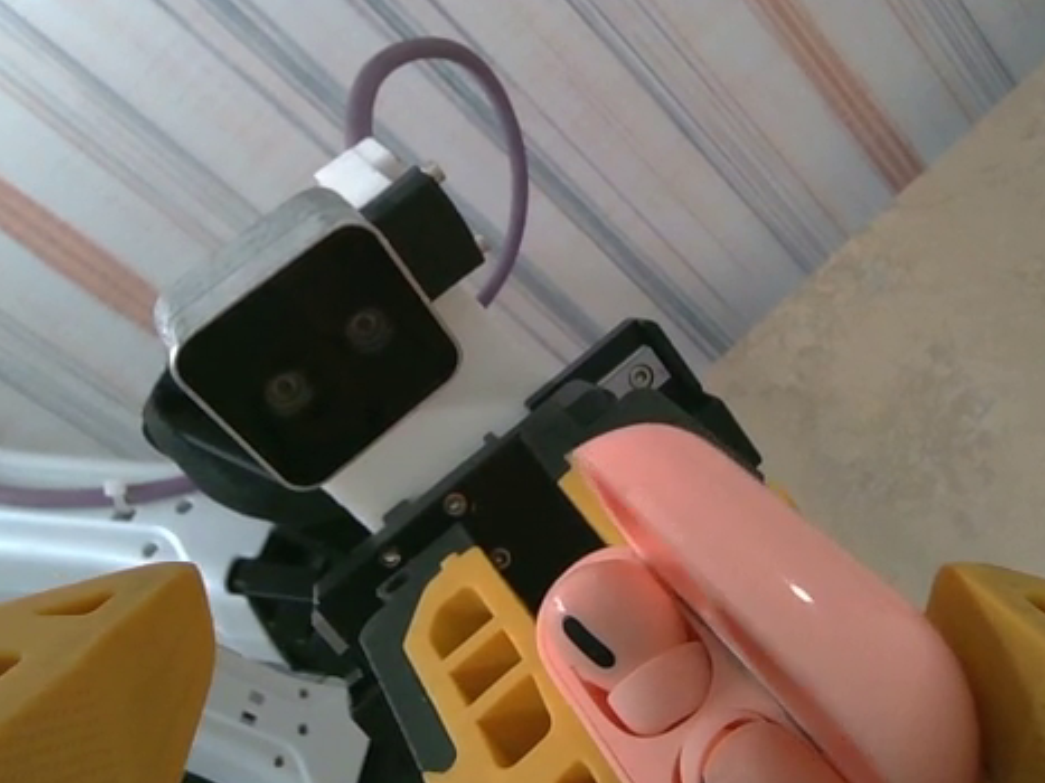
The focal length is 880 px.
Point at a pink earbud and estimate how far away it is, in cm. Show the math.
Position in the image: (620, 634)
Opposite edges: (571, 573), (689, 714)
Apparent size = sqrt((689 - 571)**2 + (714 - 573)**2) = 184 px
Real size ~ 2.1 cm
Depth = focal length * real size / apparent size = 880 * 2.1 / 184 = 10.0 cm
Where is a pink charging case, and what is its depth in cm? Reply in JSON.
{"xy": [835, 656], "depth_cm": 7.9}
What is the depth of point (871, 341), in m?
0.625
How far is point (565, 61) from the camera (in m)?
0.688
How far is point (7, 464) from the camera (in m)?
0.349
